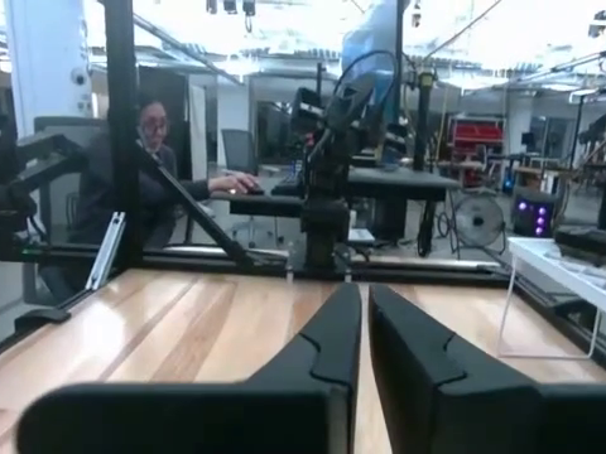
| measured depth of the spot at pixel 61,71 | 2.19 metres. |
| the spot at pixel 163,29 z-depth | 3.28 metres. |
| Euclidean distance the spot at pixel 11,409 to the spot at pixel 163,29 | 3.49 metres. |
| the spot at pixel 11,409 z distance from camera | 0.36 metres. |
